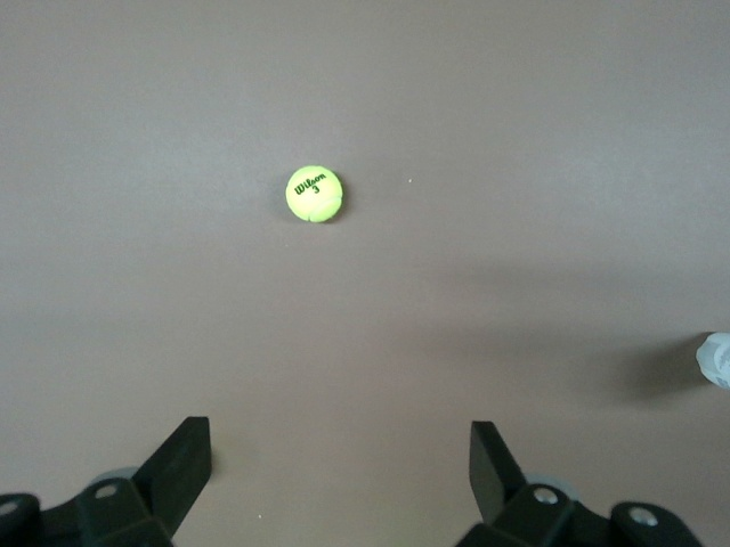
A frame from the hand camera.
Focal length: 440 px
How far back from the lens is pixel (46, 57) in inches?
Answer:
22.1
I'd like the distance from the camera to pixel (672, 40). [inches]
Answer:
21.4
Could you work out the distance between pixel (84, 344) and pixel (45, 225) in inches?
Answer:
6.7
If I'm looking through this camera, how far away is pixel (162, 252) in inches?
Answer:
23.4
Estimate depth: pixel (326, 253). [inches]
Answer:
23.3
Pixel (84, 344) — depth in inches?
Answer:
24.2
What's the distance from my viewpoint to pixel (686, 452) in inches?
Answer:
24.5
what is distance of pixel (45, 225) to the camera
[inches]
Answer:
23.3
